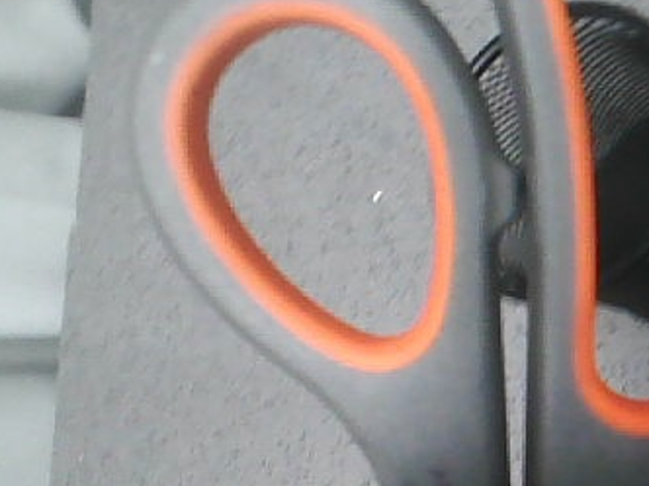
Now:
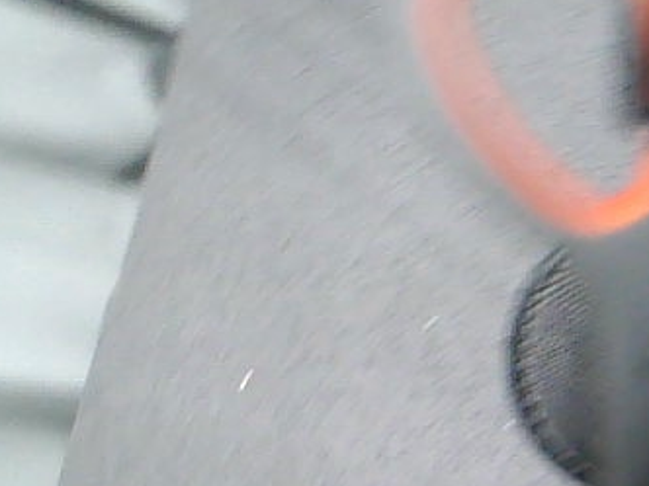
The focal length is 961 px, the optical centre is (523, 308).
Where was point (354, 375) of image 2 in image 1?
[313, 265]
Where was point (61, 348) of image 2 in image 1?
[31, 293]
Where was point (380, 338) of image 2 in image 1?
[331, 224]
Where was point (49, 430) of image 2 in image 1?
[36, 374]
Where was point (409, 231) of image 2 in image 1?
[341, 114]
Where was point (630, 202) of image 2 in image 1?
moved
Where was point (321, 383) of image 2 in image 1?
hidden
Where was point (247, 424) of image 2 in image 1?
[220, 332]
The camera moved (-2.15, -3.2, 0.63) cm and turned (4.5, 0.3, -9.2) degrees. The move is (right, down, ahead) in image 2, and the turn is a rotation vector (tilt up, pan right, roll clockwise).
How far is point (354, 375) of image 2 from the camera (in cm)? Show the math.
Match in image 1: (313, 265)
Lens distortion: small
With the camera's turn undone = (313, 265) rotated by (-4.5, -0.3, 9.2) degrees = (312, 307)
Shift in y = 307 - 375 = -68 px
Pixels from centre = 307 - 308 = -1 px
Depth = (focal length * move down - pixels from centre * move ahead) / shift = (961 * (-3.2) - (-1) * 0.63) / (-68) = (-3075.2 - (-0.63)) / (-68) = -3074.57 / (-68) = 45.2 cm
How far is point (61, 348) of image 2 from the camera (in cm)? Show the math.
Match in image 1: (31, 293)
Lens distortion: small
With the camera's turn undone = (31, 293) rotated by (-4.5, -0.3, 9.2) degrees = (28, 289)
Shift in y = 289 - 348 = -59 px
Pixels from centre = 289 - 308 = -19 px
Depth = (focal length * move down - pixels from centre * move ahead) / shift = (961 * (-3.2) - (-19) * 0.63) / (-59) = (-3075.2 - (-11.97)) / (-59) = -3063.23 / (-59) = 51.9 cm
